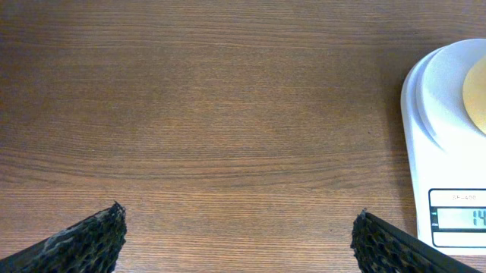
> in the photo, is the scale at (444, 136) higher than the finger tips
Yes.
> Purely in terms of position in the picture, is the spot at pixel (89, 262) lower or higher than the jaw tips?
The spot at pixel (89, 262) is lower in the picture.
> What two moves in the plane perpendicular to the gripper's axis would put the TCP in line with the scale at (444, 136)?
It's 7.7 inches to the right and 1.3 inches down.
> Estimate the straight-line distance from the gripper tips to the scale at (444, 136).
It's 9.7 inches.
